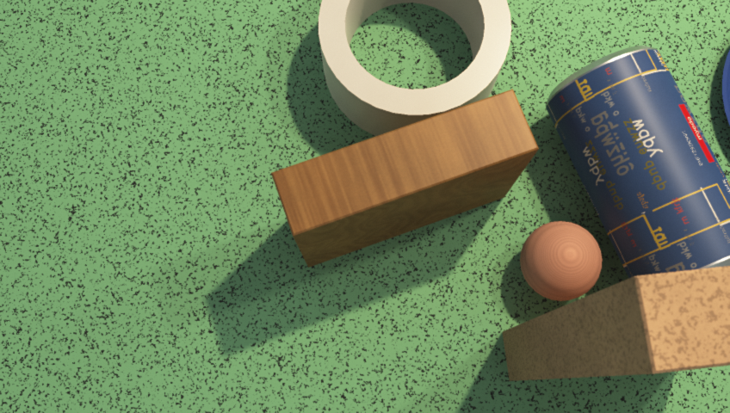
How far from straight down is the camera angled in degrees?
13°
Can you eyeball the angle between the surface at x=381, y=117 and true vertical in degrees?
0°
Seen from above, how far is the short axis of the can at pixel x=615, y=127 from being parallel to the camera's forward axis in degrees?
68°
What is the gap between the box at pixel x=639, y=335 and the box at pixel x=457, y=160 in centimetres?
7 centimeters
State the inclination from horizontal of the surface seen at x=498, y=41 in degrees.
0°
